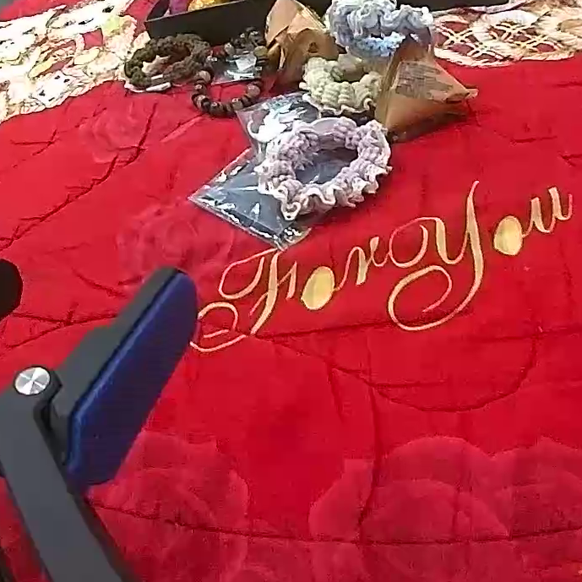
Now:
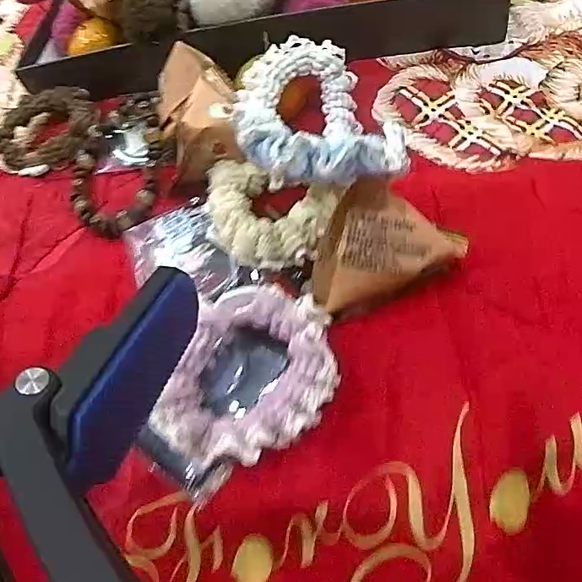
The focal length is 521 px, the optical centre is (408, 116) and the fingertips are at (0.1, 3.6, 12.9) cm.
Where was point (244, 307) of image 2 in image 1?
[328, 130]
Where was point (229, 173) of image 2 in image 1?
[319, 63]
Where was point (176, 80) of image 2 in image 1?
[279, 17]
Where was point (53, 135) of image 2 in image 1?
[177, 61]
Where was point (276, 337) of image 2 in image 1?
[349, 147]
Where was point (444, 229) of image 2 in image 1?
[462, 83]
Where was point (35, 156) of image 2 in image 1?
[159, 77]
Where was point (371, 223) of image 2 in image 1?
[413, 68]
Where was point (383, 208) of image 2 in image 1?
[421, 59]
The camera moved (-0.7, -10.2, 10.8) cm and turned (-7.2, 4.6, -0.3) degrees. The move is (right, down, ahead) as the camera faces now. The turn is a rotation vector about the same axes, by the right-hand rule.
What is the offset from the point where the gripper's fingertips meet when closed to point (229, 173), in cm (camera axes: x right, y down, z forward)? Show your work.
In image 1: (319, 63)
Lens distortion: small
Without the rotation = (319, 63) rotated by (7.2, -4.6, 0.3) degrees = (273, -7)
Disparity in y = -7 - 173 = -180 px
Pixels from centre = -7 - 116 = -123 px
Depth = (focal length × move down - pixels from centre × move ahead) / disparity = (521 × (-10.2) - (-123) × 10.8) / (-180) = (-5314.2 - (-1328.4)) / (-180) = -3985.8 / (-180) = 22.1 cm
Right of the camera ≈ -8.0 cm
Down from the camera ≈ 2.5 cm
From the fingertips = (right, down, depth) - fingertips = (-8.0, 2.5, 22.1) - (0.1, 3.6, 12.9) = (-8.1, -1.1, 9.2) cm
Is that point where the fingertips would close? no
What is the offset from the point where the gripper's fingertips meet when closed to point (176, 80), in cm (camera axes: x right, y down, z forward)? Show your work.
In image 1: (279, 17)
Lens distortion: large, but it mostly cancels out here
Without the rotation = (279, 17) rotated by (7.2, -4.6, 0.3) degrees = (229, -57)
Disparity in y = -57 - 80 = -137 px
Pixels from centre = -57 - 116 = -173 px
Depth = (focal length × move down - pixels from centre × move ahead) / disparity = (521 × (-10.2) - (-173) × 10.8) / (-137) = (-5314.2 - (-1868.4)) / (-137) = -3445.8 / (-137) = 25.2 cm
Right of the camera ≈ -12.1 cm
Down from the camera ≈ -1.9 cm
From the fingertips = (right, down, depth) - fingertips = (-12.1, -1.9, 25.2) - (0.1, 3.6, 12.9) = (-12.2, -5.5, 12.3) cm
Is that point where the fingertips would close? no
